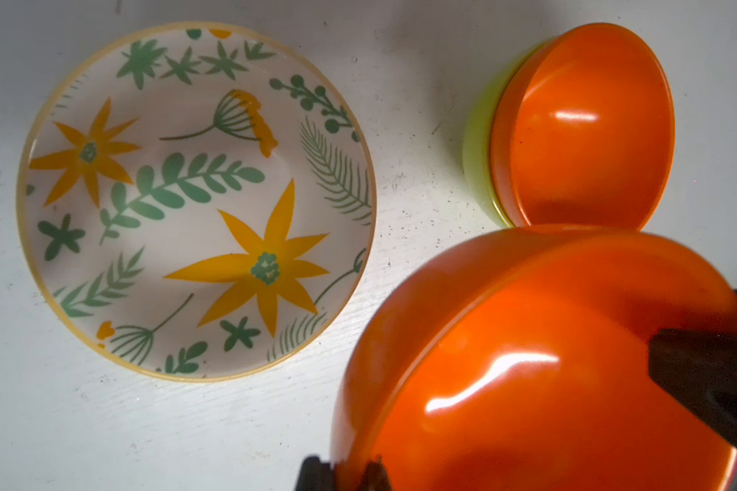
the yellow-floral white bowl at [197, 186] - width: 12.2 cm
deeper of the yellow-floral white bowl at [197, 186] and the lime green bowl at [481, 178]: the lime green bowl
